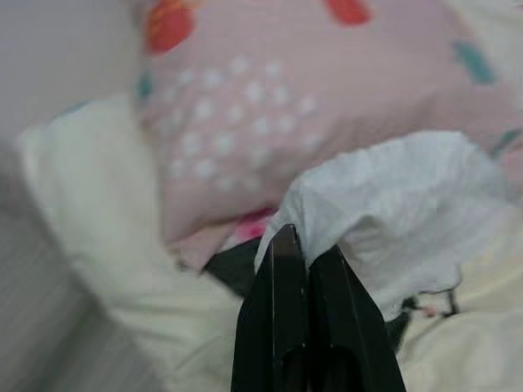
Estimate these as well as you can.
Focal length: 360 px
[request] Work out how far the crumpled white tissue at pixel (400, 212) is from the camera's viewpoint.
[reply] 9.4 cm
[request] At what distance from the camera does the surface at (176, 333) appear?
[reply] 30.5 cm
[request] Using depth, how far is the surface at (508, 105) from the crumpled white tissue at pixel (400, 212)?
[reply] 34.0 cm
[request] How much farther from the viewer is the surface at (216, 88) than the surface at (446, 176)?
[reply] 17.3 cm
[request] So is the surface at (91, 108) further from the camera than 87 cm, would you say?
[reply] no
